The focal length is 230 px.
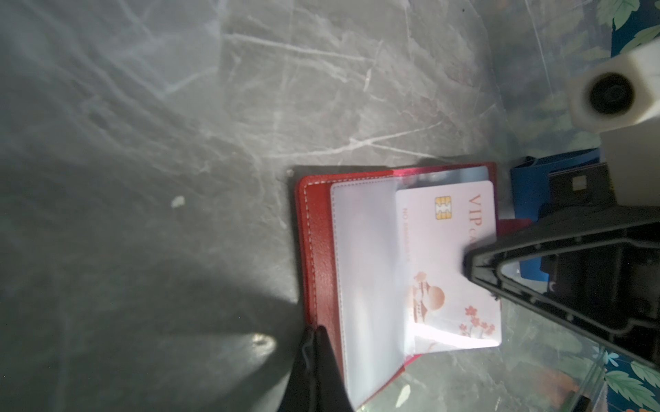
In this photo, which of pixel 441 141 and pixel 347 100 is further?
pixel 441 141

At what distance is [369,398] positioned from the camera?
10.7 centimetres

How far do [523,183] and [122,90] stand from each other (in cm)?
26.6

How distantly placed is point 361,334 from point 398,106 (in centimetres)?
10.6

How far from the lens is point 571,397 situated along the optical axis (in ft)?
1.173

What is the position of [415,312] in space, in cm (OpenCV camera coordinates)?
(4.9, 5.3, 12.2)

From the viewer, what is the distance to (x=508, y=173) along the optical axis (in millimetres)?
201

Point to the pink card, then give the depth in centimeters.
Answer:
[439, 267], 12.2 centimeters

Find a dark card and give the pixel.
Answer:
[578,185]

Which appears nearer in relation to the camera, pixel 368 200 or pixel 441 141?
pixel 368 200

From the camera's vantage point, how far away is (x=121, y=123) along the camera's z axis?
62mm

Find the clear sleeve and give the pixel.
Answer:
(364, 267)

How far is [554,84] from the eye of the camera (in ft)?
0.876

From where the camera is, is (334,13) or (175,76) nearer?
(175,76)

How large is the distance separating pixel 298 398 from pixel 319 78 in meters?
0.104

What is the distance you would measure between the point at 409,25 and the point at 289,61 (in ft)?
0.266

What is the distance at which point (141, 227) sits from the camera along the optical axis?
65mm

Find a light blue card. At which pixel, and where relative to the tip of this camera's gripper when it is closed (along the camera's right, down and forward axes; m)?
[461, 175], offset (0.078, -0.067, 0.034)

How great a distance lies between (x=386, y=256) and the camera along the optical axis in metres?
0.111

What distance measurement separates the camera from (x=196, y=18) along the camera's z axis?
7.1 cm

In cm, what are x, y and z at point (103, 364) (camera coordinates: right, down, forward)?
(-5.8, 4.0, 6.1)
